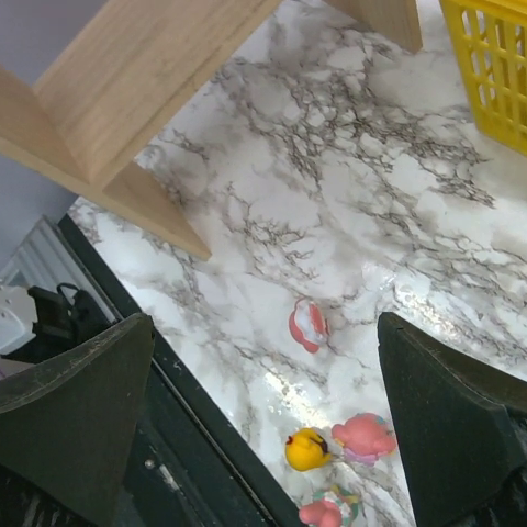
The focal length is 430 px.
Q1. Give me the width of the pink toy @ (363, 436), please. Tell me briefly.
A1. Roughly 4.7 cm.

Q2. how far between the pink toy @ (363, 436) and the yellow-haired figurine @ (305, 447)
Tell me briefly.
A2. Estimated: 5.9 cm.

